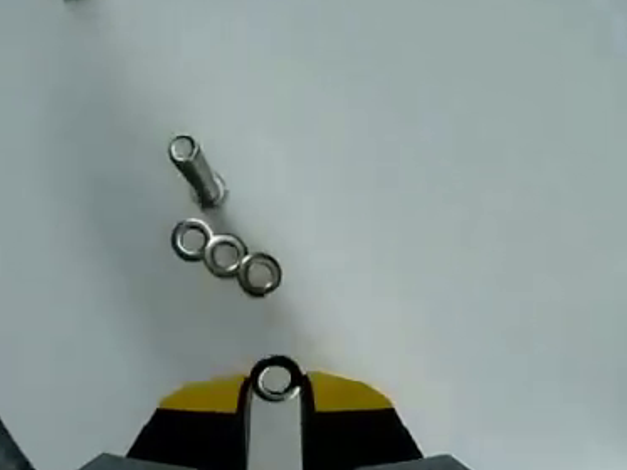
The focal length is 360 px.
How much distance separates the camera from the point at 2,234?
135 millimetres

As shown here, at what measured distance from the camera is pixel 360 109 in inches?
6.67

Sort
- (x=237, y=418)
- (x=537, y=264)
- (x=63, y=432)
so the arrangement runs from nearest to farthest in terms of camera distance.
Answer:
(x=237, y=418)
(x=63, y=432)
(x=537, y=264)

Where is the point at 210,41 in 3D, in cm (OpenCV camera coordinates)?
(-5.1, -10.2, 16.2)

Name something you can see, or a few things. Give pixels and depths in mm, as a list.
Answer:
- counter [456, 69]: 182 mm
- upright threaded stud [192, 168]: 104 mm
- white table [456, 120]: 178 mm

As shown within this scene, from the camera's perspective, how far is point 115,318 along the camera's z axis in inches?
5.63

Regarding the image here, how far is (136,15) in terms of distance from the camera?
6.17 inches

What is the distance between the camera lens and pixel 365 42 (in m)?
0.174

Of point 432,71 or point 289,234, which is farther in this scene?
point 432,71

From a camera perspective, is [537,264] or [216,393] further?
[537,264]

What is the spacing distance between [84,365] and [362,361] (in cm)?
13.4

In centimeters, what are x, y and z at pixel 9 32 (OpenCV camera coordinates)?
(-20.0, -13.8, 14.3)

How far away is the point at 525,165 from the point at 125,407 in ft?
0.829

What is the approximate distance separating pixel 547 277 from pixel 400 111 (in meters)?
0.130

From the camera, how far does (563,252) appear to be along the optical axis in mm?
183

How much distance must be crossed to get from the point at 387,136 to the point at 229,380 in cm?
13.2

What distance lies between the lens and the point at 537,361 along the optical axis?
0.571ft

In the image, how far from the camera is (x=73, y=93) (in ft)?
0.485
